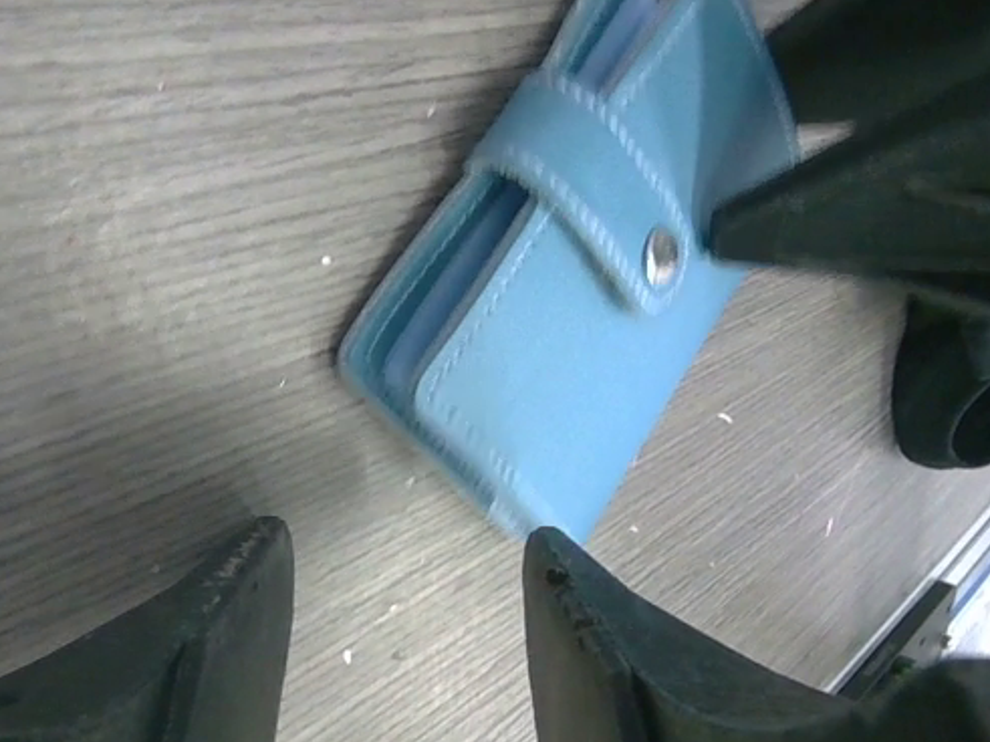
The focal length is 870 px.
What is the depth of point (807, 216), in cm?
15.9
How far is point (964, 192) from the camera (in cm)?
14.8
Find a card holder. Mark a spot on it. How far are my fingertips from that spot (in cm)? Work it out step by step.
Where the fingertips would meet: pixel (402, 540), depth ≈ 14.9 cm
Card holder: pixel (551, 297), depth ≈ 15.4 cm
Forward = object depth - fingertip depth = 15.4 - 14.9 = 0.5 cm
Right of the fingertips ≈ 2.6 cm
Down from the fingertips ≈ -4.2 cm
Total distance = √(forward² + right² + down²) = √(0.5² + 2.6² + (-4.2)²) = 5.0 cm
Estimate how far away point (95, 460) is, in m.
0.125
